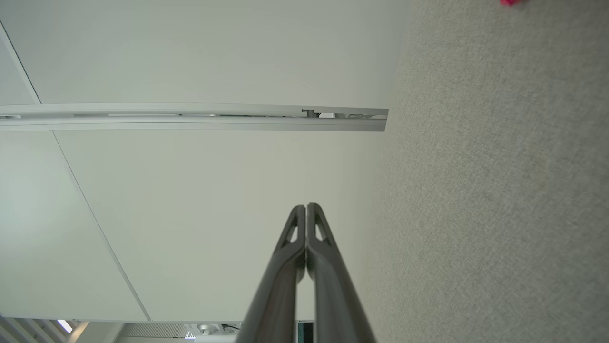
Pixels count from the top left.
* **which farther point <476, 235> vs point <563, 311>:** point <476, 235>
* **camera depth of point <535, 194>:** 0.142 meters
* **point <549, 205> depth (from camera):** 0.133 meters
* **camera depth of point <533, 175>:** 0.144 meters
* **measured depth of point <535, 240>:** 0.141 meters
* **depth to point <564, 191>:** 0.125 meters
